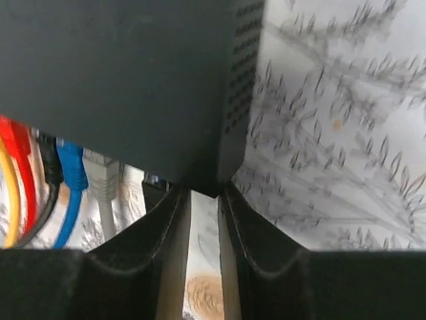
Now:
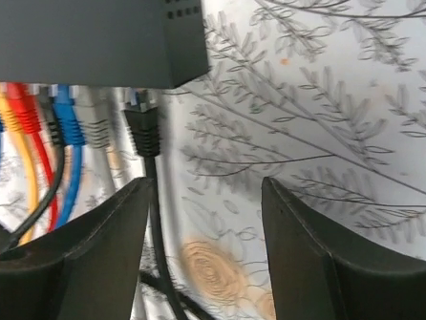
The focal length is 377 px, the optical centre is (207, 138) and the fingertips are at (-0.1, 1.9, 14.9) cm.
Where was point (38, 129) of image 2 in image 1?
[26, 155]
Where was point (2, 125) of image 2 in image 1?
out of view
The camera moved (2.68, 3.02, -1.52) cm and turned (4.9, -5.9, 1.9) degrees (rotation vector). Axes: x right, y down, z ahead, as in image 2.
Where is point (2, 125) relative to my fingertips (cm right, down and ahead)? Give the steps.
Same point in image 1: out of view, so can't triangulate
Depth by eye ~ 22.5 cm
Right of the camera ~ -12.4 cm
Down from the camera ~ -0.8 cm
Offset = (right, down, depth) - fingertips = (-12.4, -0.8, 22.5) - (-0.1, 1.9, 14.9) = (-12.3, -2.7, 7.6) cm
Between the fingers? no
